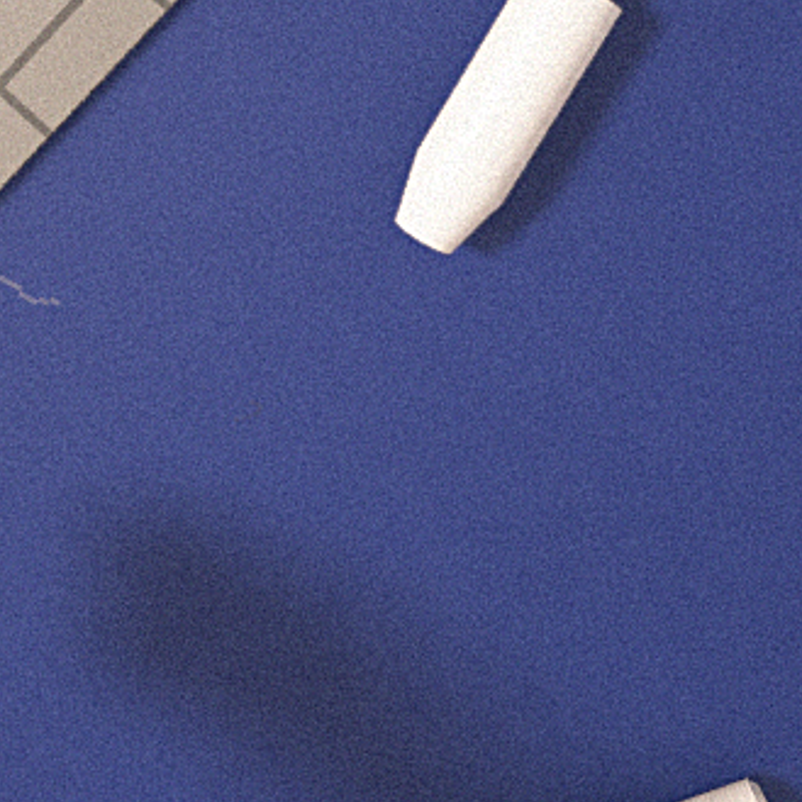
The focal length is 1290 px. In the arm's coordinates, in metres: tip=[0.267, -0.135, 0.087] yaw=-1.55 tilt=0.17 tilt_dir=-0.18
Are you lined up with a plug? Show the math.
Plug: pixel (525, 71)
Spot straight below the gripper: (304, 454)
Offset right in the image: about 0.021 m
Offset up in the image: about 0.041 m
Image right, in the arm's axes = (cos(yaw), sin(yaw)) = (cos(-1.55), sin(-1.55)) = (0.021, -1.000)
Image up, in the arm's axes = (-sin(yaw), cos(yaw)) = (1.000, 0.021)
Move = offset right * image right + offset up * image up = 0.021 * (0.021, -1.000) + 0.041 * (1.000, 0.021) = (0.041, -0.020) m
New position = tip + move = (0.267, -0.135) + (0.041, -0.020) = (0.308, -0.155) m
Distance to move = sqrt(0.041^2 + (-0.020)^2) = 0.046 m
Lined up (within 0.02 m)? 0.046 >= 0.02, so no
